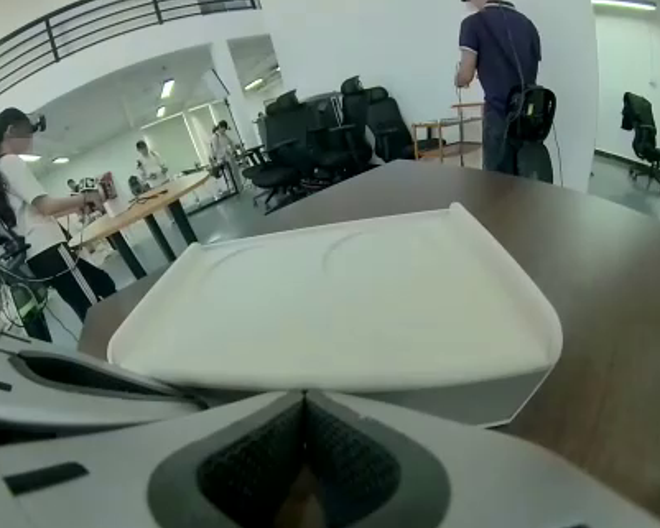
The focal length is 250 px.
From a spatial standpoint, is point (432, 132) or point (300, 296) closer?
point (300, 296)

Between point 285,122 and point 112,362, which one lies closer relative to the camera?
point 112,362

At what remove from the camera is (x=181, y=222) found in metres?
1.397

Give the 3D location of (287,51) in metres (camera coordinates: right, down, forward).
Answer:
(-0.566, -3.174, 3.010)

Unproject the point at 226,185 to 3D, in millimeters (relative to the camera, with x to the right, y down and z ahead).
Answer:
(-1724, -1346, 3848)

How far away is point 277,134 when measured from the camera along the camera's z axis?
249.2 centimetres

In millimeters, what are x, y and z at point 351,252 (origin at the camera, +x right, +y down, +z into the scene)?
(15, -8, 170)

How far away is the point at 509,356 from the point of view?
0.295 ft

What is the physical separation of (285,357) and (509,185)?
1.673ft

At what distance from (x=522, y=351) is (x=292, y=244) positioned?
162 mm

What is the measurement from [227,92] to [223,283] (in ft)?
11.397

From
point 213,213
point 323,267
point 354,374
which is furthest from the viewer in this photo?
point 213,213

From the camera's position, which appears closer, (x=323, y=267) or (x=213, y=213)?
(x=323, y=267)

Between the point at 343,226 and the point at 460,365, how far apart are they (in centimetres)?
13.6

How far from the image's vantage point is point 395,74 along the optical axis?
221.3 cm

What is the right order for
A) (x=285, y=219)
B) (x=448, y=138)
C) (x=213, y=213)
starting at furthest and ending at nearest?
(x=213, y=213)
(x=448, y=138)
(x=285, y=219)

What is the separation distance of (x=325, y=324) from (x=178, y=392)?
3.69 inches

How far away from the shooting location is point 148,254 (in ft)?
8.830

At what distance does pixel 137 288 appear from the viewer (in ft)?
1.119

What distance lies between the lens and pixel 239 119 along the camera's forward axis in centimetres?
308.5

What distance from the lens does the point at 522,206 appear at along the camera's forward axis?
13.42 inches

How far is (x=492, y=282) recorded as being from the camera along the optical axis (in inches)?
4.84

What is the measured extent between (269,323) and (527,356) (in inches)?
4.98
